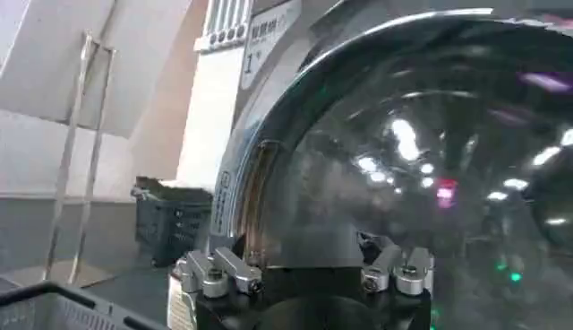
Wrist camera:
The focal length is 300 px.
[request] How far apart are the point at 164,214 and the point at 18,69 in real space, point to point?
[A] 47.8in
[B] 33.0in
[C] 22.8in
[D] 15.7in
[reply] [B]
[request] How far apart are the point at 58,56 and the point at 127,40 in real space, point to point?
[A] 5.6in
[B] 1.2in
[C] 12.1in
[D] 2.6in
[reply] [C]
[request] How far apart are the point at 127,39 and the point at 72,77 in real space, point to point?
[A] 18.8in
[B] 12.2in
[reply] [B]
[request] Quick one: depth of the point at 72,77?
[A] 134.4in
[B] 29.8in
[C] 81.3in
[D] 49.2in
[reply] [D]
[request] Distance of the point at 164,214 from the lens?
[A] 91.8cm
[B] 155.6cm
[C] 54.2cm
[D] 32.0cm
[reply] [B]
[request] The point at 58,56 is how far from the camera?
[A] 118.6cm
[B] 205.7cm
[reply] [A]
